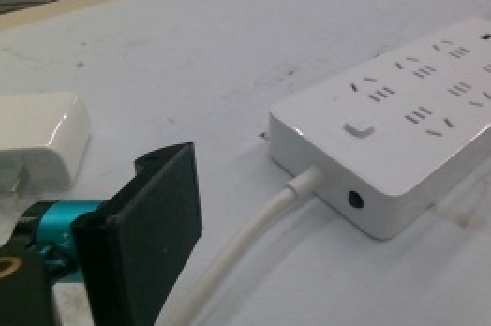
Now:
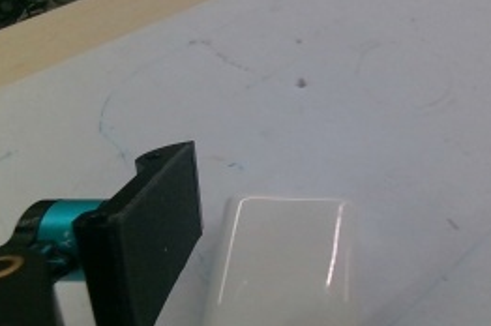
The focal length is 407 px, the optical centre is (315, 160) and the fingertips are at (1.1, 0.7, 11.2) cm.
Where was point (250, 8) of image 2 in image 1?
[49, 29]
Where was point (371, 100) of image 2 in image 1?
[131, 68]
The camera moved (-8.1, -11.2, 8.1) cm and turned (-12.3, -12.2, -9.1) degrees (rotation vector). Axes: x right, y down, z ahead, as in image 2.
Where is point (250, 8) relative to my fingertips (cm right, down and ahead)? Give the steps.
Same point in image 1: (49, 29)
Lens distortion: small
With the camera's turn undone = (49, 29) rotated by (12.3, 12.2, 9.1) degrees = (169, -91)
Disparity in y = -91 − 8 = -99 px
Pixels from centre = -91 − 160 = -251 px
Depth = (focal length × move down − pixels from centre × move ahead) ÷ disparity = (407 × (-11.2) − (-251) × 8.1) ÷ (-99) = (-4558.4 − (-2033.1)) ÷ (-99) = -2525.3 ÷ (-99) = 25.5 cm
Right of the camera = (x − centre x) × depth ÷ focal length = (250 − 315) × 25.5 ÷ 407 = -4.1 cm
Down from the camera = (y − centre y) × depth ÷ focal length = (8 − 160) × 25.5 ÷ 407 = -9.5 cm
From the fingertips = (right, down, depth) − fingertips = (-4.1, -9.5, 25.5) − (1.1, 0.7, 11.2) = (-5.2, -10.2, 14.3) cm
Would the fingertips close on that exact spot? no
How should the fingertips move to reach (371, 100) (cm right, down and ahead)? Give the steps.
Same point in image 1: (131, 68)
Lens distortion: small
With the camera's turn undone = (131, 68) rotated by (12.3, 12.2, 9.1) degrees = (241, -42)
Disparity in y = -42 − 100 = -142 px
Pixels from centre = -42 − 160 = -202 px
Depth = (focal length × move down − pixels from centre × move ahead) ÷ disparity = (407 × (-11.2) − (-202) × 8.1) ÷ (-142) = (-4558.4 − (-1636.2)) ÷ (-142) = -2922.2 ÷ (-142) = 20.6 cm
Right of the camera = (x − centre x) × depth ÷ focal length = (371 − 315) × 20.6 ÷ 407 = 2.8 cm
Down from the camera = (y − centre y) × depth ÷ focal length = (100 − 160) × 20.6 ÷ 407 = -3.0 cm
From the fingertips = (right, down, depth) − fingertips = (2.8, -3.0, 20.6) − (1.1, 0.7, 11.2) = (1.7, -3.7, 9.4) cm
Would the fingertips close on that exact spot? no
